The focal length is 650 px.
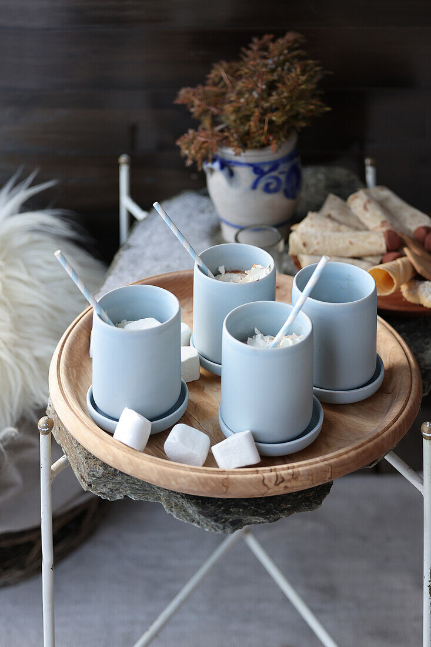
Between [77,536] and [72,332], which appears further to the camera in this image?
[77,536]

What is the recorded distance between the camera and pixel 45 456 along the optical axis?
2.57ft

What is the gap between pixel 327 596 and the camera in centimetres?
131

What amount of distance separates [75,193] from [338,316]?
1.24 m

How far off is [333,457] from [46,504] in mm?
358

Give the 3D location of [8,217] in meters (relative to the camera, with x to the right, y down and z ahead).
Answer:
(-0.48, -0.24, 1.49)

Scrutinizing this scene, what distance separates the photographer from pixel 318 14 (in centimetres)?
152

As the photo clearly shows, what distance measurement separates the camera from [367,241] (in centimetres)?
121

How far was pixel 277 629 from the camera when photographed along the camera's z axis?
125cm

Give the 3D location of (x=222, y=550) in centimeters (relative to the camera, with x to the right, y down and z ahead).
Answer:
(1, 42, 121)

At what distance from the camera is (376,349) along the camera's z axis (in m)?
0.83

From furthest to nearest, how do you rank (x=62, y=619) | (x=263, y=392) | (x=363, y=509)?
1. (x=363, y=509)
2. (x=62, y=619)
3. (x=263, y=392)

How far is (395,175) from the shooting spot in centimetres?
172

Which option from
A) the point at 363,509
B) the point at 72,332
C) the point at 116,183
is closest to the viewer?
the point at 72,332

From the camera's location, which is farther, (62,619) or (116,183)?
(116,183)

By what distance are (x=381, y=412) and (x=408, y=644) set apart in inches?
27.0

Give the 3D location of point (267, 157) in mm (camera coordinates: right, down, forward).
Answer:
(101, -326, 1274)

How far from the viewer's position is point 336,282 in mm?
790

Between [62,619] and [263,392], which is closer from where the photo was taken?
[263,392]

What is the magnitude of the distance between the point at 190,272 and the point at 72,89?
852 millimetres

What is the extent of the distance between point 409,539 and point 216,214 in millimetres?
858

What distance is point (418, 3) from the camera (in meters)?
1.51

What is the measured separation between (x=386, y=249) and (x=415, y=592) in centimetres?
69
